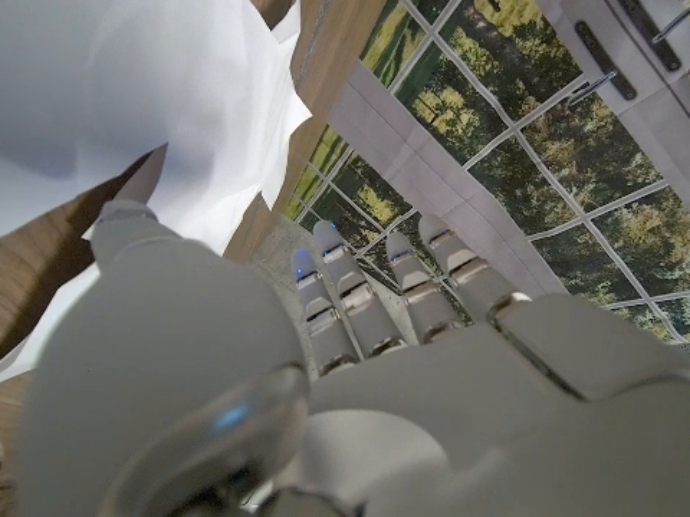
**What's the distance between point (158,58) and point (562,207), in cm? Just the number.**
64.9

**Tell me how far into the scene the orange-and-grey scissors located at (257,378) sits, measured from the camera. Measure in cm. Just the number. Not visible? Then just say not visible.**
not visible

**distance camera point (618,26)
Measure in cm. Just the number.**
39.8

